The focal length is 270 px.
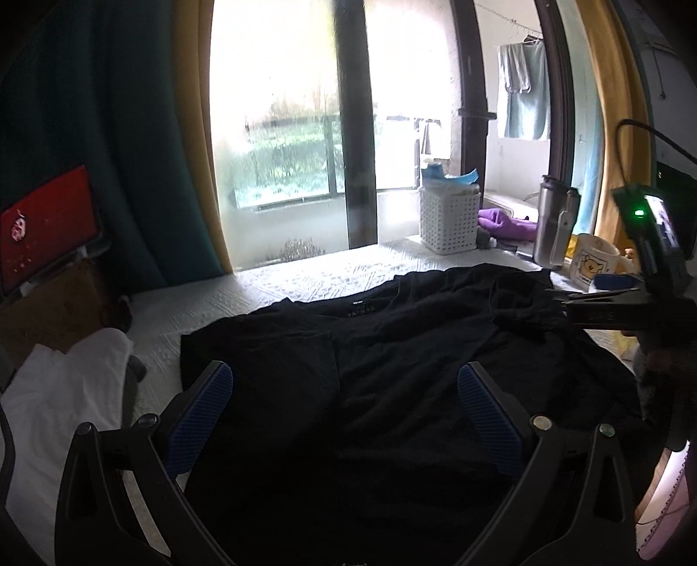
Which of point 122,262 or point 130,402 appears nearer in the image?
point 130,402

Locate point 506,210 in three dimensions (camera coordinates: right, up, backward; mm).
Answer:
(1355, 652, -1897)

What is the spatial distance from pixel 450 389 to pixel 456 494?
0.11 metres

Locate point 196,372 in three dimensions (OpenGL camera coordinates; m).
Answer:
(-0.160, -0.090, -0.241)

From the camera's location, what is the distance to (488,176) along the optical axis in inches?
83.89

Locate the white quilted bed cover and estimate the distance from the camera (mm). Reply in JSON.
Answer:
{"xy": [305, 279], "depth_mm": 443}

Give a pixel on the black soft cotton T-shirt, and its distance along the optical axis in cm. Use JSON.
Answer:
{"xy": [392, 357], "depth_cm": 27.7}

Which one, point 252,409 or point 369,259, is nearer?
point 252,409

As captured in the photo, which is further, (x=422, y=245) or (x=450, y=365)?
(x=422, y=245)

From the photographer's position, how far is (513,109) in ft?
4.09

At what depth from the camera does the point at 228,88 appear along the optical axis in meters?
0.35

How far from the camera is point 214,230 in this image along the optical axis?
415mm

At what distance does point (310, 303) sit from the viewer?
0.37 metres

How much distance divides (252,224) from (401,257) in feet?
1.02

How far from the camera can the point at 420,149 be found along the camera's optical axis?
1.825 ft

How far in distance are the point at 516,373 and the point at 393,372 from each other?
13.3cm

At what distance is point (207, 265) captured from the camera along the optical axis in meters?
0.45

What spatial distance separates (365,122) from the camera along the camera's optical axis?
1.582 ft

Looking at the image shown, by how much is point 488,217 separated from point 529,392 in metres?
0.42
